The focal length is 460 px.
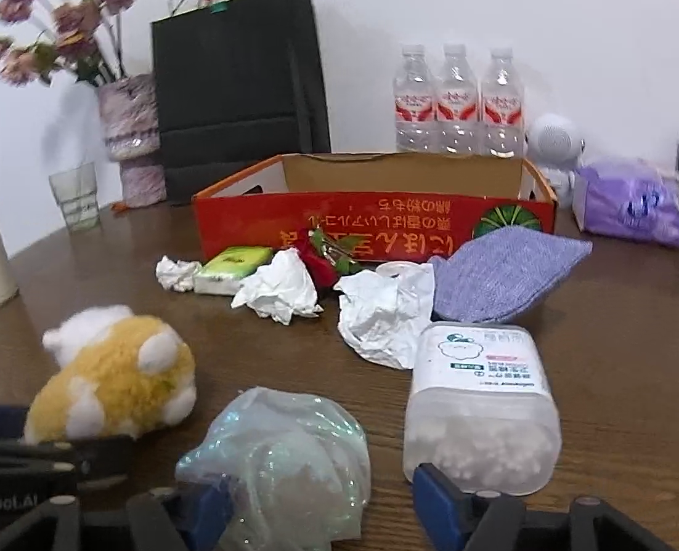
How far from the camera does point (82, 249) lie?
577 millimetres

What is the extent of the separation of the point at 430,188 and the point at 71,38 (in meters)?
0.584

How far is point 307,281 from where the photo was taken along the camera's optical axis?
330 mm

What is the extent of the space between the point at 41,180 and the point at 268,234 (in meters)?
0.892

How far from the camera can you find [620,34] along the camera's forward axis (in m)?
0.516

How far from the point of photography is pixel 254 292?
328 millimetres

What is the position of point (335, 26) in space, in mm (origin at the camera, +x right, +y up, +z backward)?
(-3, 399, -649)

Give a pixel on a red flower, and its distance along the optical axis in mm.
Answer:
[319,259], 342 mm

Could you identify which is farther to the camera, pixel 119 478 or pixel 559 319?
pixel 559 319

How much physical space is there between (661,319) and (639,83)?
450 mm

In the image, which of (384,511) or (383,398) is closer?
(384,511)

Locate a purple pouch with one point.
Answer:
(504, 271)

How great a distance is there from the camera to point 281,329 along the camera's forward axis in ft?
1.042

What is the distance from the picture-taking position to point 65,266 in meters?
0.522

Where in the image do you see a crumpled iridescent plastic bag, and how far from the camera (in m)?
(282, 474), 0.115 m

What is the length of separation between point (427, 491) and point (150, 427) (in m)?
0.158

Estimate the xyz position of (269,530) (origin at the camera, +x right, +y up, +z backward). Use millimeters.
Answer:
(-19, -69, -110)

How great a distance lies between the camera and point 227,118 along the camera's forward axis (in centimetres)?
64.4

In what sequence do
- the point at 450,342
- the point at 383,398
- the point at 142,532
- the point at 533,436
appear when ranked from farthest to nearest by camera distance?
the point at 383,398
the point at 450,342
the point at 533,436
the point at 142,532

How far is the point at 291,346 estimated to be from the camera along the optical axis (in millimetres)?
296

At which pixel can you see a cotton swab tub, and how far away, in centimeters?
(480, 406), 16.8 centimeters
